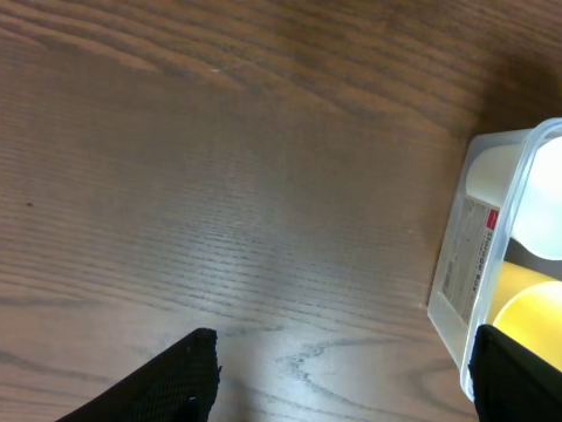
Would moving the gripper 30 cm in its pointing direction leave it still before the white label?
No

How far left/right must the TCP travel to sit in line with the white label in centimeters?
9.5 right

